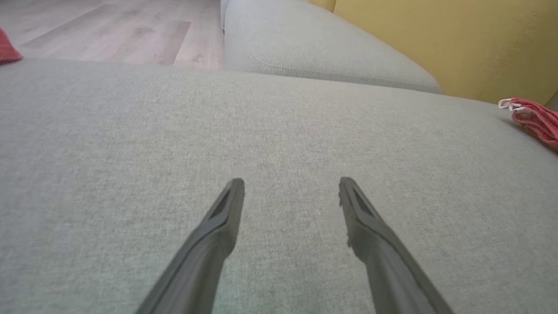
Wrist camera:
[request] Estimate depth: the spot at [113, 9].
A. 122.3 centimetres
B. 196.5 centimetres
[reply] B
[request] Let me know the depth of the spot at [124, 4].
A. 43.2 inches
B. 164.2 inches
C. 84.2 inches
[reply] C
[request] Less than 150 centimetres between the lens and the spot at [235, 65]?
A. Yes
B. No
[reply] A
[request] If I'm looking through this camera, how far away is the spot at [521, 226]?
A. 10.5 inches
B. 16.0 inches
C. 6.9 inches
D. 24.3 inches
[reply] C
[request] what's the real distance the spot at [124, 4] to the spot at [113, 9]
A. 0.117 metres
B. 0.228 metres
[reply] B
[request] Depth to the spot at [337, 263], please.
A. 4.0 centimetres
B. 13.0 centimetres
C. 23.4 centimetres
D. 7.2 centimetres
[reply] B
